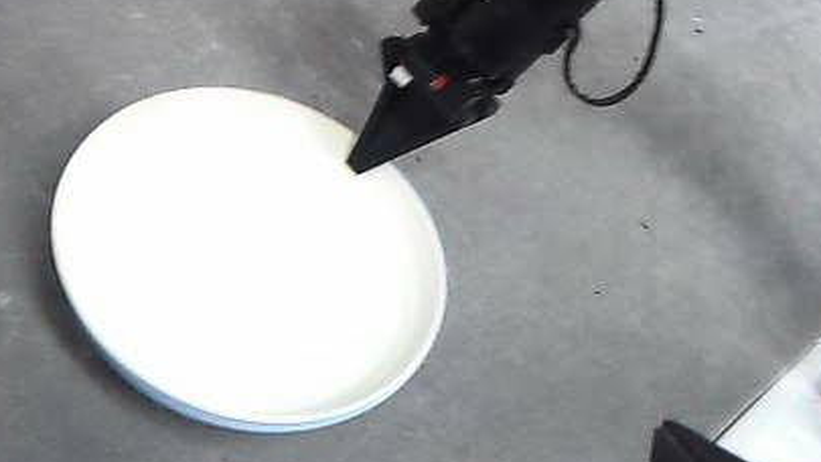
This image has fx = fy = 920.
Along the camera's viewing axis, the white plate is 51.0 centimeters out.
Edge to edge, the white plate spans 21.9 centimeters.
